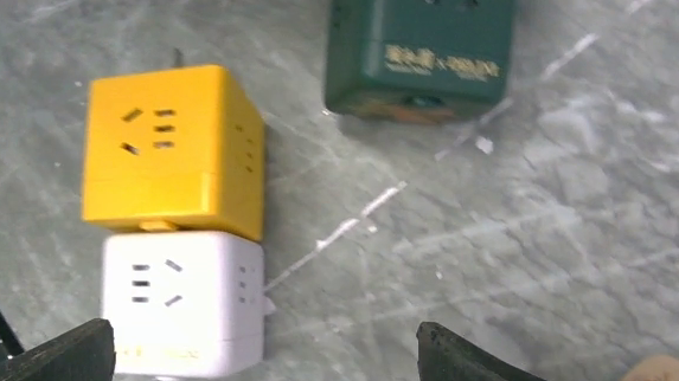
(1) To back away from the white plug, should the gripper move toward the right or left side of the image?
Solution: right
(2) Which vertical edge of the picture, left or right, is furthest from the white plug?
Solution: right
